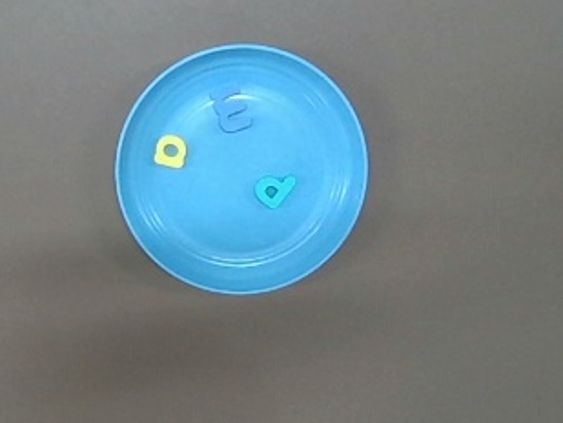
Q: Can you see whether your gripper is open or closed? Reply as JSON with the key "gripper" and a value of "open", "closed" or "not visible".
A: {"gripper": "not visible"}
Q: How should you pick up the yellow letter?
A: Pinch it gently by its outer edges with your fingertips, since it looks small and flat, and avoid pushing down on the plate.
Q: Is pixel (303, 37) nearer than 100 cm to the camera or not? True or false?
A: True
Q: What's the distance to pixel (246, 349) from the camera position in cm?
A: 60.9
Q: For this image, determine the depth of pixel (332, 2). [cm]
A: 56.6
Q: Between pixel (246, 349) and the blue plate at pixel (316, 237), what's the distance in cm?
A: 11.5
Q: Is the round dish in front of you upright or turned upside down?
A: It is upright, with its open side facing up.
